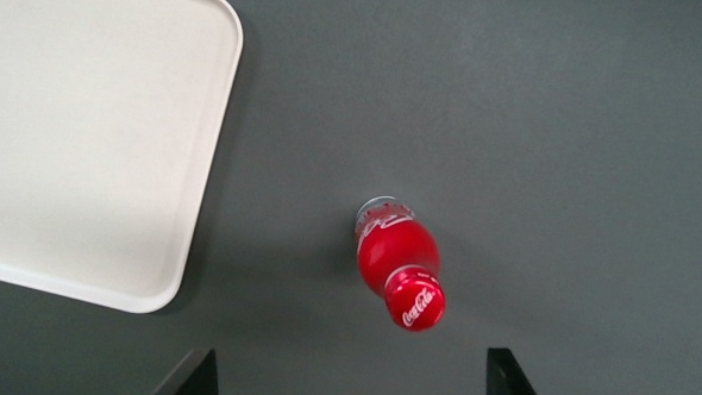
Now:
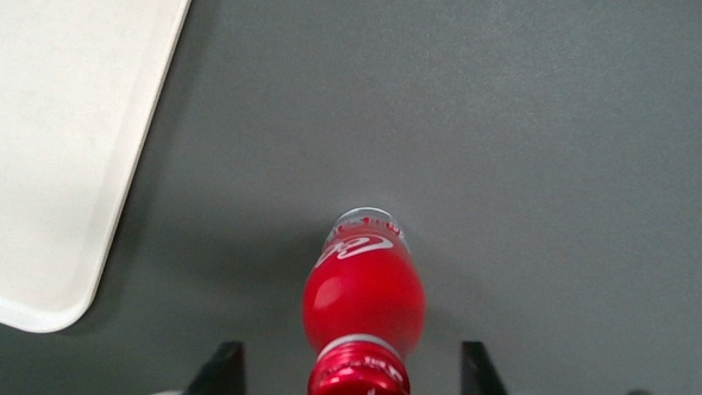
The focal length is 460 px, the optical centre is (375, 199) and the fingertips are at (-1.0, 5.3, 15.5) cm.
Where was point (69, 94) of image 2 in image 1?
[151, 129]
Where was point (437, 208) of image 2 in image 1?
[435, 193]
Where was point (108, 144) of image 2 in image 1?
[184, 164]
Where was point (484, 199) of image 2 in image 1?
[470, 183]
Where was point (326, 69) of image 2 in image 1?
[344, 96]
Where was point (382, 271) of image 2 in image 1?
[414, 233]
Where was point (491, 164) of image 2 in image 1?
[472, 157]
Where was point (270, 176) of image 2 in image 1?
[308, 179]
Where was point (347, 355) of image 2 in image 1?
[405, 275]
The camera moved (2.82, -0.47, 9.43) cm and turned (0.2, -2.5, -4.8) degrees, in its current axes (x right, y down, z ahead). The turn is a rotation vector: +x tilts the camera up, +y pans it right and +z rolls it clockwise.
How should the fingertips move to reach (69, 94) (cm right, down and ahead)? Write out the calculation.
Match in image 1: (151, 129)
Lens distortion: small
Without the rotation = (151, 129) rotated by (-0.2, 2.5, 4.8) degrees = (182, 115)
Parallax in x = 182 - 69 = 113 px
Pixels from centre = 182 - 375 = -193 px
Depth = (focal length · move right - pixels from centre · move ahead) / parallax = (460 · 2.82 - (-193) · 9.43) / 113 = (1297.2 - (-1819.99)) / 113 = 3117.19 / 113 = 27.6 cm
Right of the camera ≈ -18.6 cm
Down from the camera ≈ -6.4 cm
Offset = (right, down, depth) - fingertips = (-18.6, -6.4, 27.6) - (-1.0, 5.3, 15.5) = (-17.6, -11.7, 12.1) cm
Between the fingers? no
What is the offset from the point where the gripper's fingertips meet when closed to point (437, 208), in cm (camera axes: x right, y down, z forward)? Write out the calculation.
Match in image 1: (435, 193)
Lens distortion: small
Without the rotation = (435, 193) rotated by (-0.2, 2.5, 4.8) degrees = (456, 200)
Parallax in x = 456 - 437 = 19 px
Pixels from centre = 456 - 375 = 81 px
Depth = (focal length · move right - pixels from centre · move ahead) / parallax = (460 · 2.82 - 81 · 9.43) / 19 = (1297.2 - 763.83) / 19 = 533.37 / 19 = 28.1 cm
Right of the camera = (x - centre x) · depth / focal length = (437 - 375) · 28.1 / 460 = 3.8 cm
Down from the camera = (y - centre y) · depth / focal length = (208 - 199) · 28.1 / 460 = 0.5 cm
Offset = (right, down, depth) - fingertips = (3.8, 0.5, 28.1) - (-1.0, 5.3, 15.5) = (4.8, -4.8, 12.6) cm
Between the fingers? no
